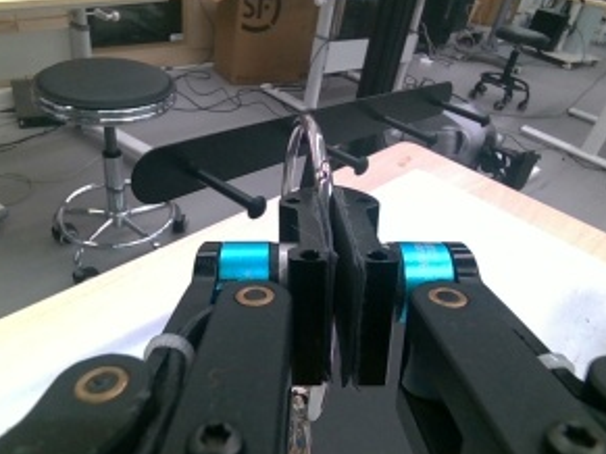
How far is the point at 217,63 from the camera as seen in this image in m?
2.59

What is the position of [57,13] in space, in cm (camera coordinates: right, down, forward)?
(-83.0, -72.1, 147.6)

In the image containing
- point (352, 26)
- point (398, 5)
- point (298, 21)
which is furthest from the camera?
point (298, 21)

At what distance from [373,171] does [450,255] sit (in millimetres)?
536

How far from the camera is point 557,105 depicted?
307.4 centimetres

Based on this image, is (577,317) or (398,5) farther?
(398,5)

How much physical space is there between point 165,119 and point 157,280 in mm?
1775

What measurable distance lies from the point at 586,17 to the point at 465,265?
5.12 metres

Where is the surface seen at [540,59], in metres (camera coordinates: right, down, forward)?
(2.077, -1.472, 4.007)

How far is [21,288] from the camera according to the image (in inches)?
44.16

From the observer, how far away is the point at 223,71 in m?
2.56

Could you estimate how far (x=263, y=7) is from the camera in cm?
231.3

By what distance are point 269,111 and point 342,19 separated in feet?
1.81

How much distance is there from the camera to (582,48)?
419.7 centimetres

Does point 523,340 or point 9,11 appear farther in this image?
point 9,11

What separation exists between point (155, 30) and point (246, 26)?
0.52 meters

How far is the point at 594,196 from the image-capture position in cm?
210.2

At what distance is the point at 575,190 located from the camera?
6.968 feet

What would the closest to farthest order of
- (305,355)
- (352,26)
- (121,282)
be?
(305,355) → (121,282) → (352,26)

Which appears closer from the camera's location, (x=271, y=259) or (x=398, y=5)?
(x=271, y=259)

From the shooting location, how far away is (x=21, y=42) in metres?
1.44

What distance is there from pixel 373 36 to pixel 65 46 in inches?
42.41

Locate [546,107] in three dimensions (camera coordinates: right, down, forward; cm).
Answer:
(159.8, -78.8, 301.1)
